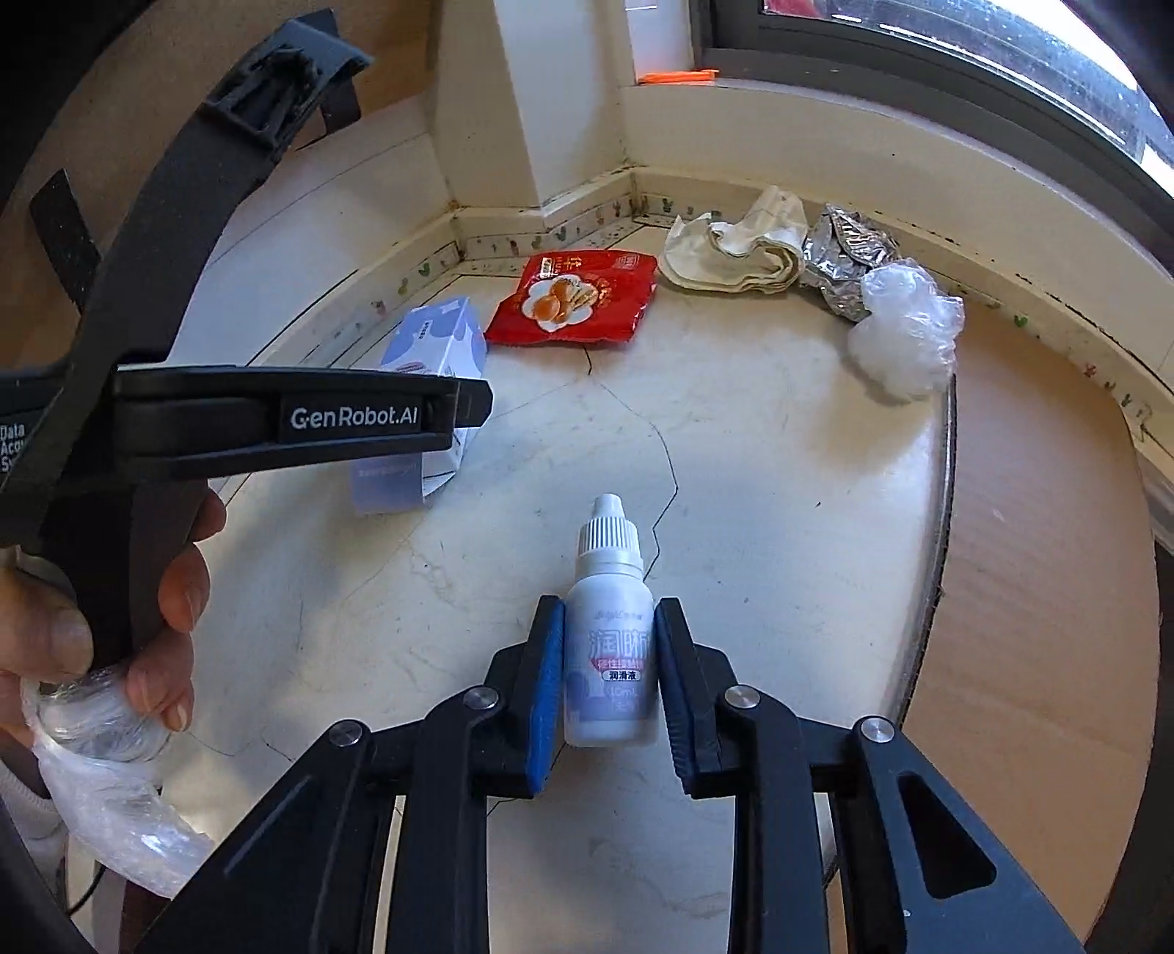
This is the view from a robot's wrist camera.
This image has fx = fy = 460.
### To land on the foil wad, should the small white dropper bottle move up or down on screen?
[a] up
[b] down
a

### On the screen, to get to the small white dropper bottle, which vertical direction does the red snack packet need to take?
[a] down
[b] up
a

### To bring the red snack packet to the foil wad, should the robot move it toward the left or the right side of the image?
[a] right
[b] left
a

### In the wrist camera image, does the small white dropper bottle need to be moved right or left to be at the foil wad?
[a] right
[b] left
a

### To be at the small white dropper bottle, must the red snack packet go farther from the camera or closer to it?
[a] farther
[b] closer
b

### is the small white dropper bottle too wide for a gripper opening of 4 centimeters?
[a] Yes
[b] No
b

### Versus the small white dropper bottle, is the foil wad closer or farther in camera depth?
[a] closer
[b] farther
b

